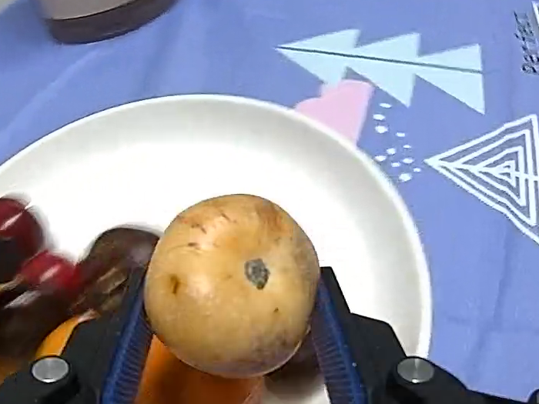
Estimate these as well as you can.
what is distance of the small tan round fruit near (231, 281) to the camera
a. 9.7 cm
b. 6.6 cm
a.
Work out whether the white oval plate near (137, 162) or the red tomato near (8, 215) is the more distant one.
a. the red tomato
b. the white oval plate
b.
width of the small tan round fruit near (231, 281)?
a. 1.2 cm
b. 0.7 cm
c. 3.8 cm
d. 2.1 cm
c.
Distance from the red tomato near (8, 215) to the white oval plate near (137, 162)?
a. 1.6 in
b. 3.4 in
b.
